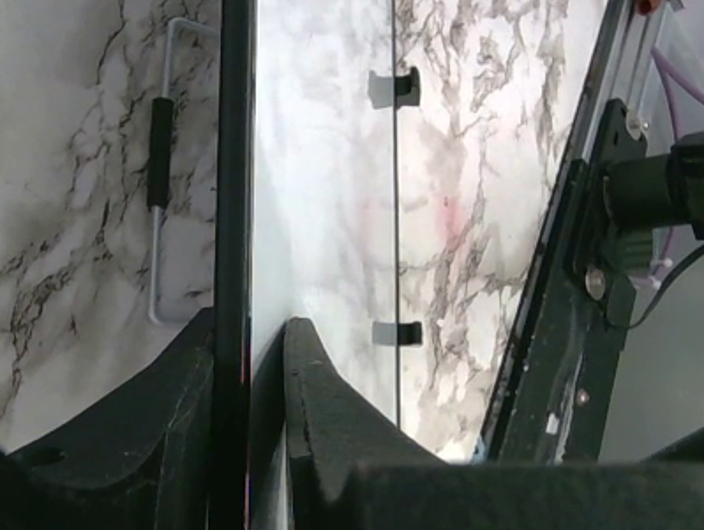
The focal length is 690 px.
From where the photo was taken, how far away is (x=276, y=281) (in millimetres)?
133

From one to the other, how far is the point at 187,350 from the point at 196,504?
0.092ft

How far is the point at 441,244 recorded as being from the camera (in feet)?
1.566

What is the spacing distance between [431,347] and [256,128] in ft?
1.157

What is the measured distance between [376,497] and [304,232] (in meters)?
0.124

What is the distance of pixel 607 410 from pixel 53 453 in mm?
601

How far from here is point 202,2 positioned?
351 mm

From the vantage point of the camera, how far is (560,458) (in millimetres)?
552

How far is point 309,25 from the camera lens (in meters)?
0.165

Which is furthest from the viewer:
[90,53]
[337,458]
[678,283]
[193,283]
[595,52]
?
[678,283]

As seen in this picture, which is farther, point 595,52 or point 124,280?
point 595,52

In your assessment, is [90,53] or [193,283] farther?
[193,283]

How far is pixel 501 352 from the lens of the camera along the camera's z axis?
51.7cm

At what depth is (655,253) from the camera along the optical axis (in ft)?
2.233

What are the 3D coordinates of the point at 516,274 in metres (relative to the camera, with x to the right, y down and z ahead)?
(0.123, 0.007, 0.540)

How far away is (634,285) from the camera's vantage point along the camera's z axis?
658mm

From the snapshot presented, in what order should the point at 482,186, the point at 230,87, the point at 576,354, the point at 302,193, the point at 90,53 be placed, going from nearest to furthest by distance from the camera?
the point at 230,87, the point at 302,193, the point at 90,53, the point at 482,186, the point at 576,354

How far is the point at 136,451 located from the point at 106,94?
0.269m

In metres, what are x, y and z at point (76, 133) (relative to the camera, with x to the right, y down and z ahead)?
(-0.123, -0.059, 0.297)

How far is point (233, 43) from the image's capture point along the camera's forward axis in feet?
0.388

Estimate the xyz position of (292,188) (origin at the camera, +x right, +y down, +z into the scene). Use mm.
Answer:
(-13, -16, 147)

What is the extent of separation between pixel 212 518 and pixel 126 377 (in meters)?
0.214

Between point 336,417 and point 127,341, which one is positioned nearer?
point 336,417
